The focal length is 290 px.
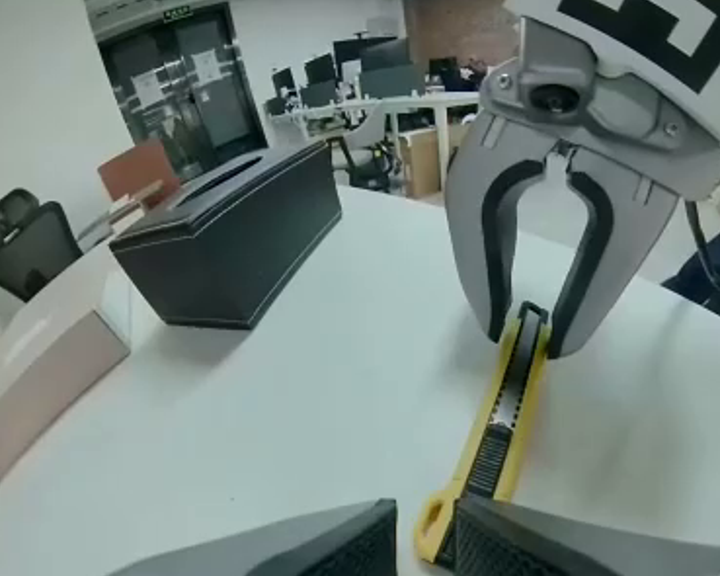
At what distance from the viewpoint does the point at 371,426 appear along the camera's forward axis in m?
0.146

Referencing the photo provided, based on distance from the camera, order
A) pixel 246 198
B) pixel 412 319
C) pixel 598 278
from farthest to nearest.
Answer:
pixel 246 198, pixel 412 319, pixel 598 278

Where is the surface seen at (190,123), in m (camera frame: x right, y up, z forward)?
(-2.393, 2.347, 3.869)

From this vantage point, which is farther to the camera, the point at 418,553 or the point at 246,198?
the point at 246,198

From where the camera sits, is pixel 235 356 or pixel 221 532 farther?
pixel 235 356

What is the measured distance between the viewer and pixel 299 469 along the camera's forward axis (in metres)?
0.135

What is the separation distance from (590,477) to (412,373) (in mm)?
112

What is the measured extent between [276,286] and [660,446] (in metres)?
0.297

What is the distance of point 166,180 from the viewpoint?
1.944 m

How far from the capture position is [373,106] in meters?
2.431

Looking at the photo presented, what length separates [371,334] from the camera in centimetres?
20.2

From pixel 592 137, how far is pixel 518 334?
0.108 meters

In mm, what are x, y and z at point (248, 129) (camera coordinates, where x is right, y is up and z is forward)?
(-1715, 2424, 4388)

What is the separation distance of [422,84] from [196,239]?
2494 millimetres

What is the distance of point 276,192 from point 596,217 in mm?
237

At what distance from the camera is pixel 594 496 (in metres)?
0.081

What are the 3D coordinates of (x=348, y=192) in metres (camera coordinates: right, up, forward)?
(-0.020, 0.147, 0.462)

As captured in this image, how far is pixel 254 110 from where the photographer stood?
4259mm

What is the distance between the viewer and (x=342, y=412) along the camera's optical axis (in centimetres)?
15.8

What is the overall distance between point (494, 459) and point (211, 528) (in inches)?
5.87

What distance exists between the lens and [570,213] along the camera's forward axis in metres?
1.907

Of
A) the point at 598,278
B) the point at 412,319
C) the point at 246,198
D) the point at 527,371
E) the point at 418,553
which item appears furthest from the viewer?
the point at 246,198

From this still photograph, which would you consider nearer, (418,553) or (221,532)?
(418,553)
